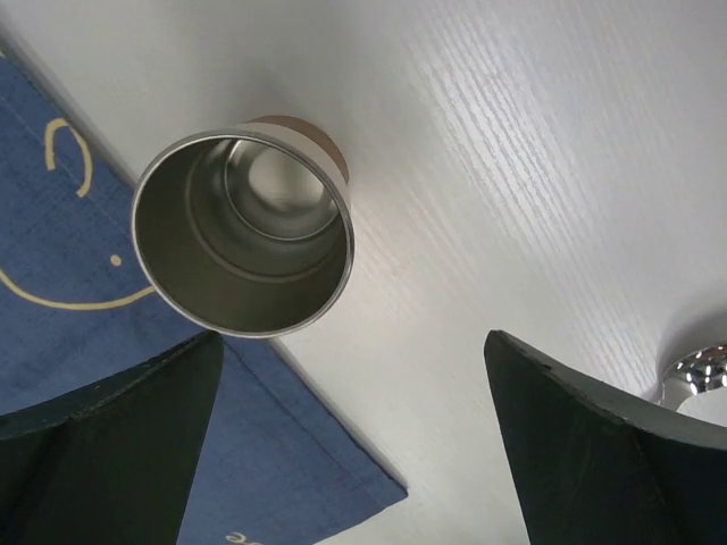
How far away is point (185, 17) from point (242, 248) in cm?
10.4

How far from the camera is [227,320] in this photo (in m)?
0.17

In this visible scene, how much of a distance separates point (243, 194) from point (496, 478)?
26.5cm

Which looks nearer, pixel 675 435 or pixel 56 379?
pixel 675 435

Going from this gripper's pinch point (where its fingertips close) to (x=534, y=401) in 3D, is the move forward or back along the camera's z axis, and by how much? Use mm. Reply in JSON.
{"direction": "back", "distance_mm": 40}

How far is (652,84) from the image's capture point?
20.3cm

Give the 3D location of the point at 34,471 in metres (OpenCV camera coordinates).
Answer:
(-0.047, 0.028, 0.063)

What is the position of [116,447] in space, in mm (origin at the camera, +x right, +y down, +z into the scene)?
(-47, 33, 83)

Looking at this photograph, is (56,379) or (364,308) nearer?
(364,308)

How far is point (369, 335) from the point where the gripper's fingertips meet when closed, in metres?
0.12

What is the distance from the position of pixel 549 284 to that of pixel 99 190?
0.804 ft

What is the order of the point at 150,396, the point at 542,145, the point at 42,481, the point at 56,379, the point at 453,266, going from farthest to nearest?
the point at 56,379 > the point at 453,266 > the point at 542,145 > the point at 150,396 > the point at 42,481

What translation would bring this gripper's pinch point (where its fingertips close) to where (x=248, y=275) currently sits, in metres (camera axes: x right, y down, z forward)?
(-0.049, -0.021, 0.054)

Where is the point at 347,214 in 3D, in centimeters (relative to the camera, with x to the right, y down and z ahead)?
(-0.6, -2.2, 15.7)

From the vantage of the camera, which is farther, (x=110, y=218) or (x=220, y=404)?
(x=220, y=404)

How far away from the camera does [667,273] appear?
24.5 cm

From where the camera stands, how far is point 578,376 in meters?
0.10

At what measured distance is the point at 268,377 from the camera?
27.8 cm

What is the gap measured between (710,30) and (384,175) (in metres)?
0.15

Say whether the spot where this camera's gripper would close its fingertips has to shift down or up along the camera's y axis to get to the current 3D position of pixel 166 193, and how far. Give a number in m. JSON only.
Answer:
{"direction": "up", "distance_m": 0.052}

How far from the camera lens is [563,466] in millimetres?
93

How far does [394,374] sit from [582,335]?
11.5 cm

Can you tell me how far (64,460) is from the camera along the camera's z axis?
6.9 centimetres

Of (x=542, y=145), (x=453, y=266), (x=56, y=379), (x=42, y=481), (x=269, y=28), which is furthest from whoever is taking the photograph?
(x=56, y=379)

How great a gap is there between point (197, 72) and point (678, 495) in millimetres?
223

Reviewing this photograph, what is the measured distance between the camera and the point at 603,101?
206 millimetres

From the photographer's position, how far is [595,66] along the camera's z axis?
20.0 centimetres
